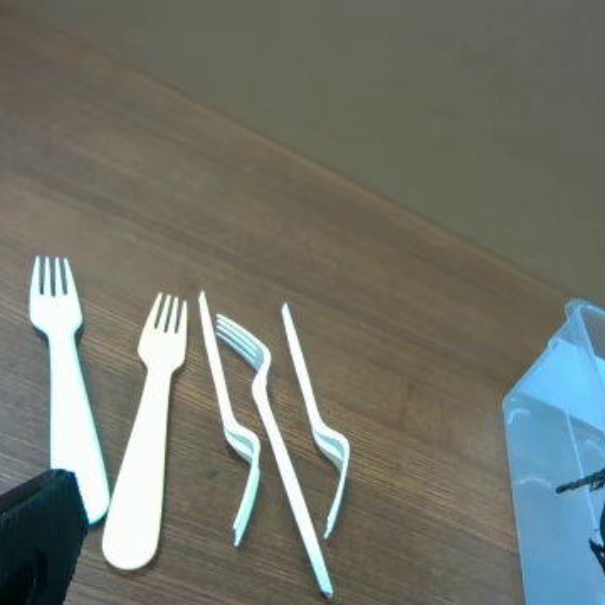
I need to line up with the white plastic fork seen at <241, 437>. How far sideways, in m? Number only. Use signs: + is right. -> -0.055
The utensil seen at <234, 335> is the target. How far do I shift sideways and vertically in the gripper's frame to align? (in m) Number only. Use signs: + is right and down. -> (-0.071, 0.098)
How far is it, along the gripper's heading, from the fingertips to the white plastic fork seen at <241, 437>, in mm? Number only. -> 156
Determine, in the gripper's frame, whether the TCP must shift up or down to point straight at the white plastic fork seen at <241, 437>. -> down
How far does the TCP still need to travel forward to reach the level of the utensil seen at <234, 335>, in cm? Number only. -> 23.1
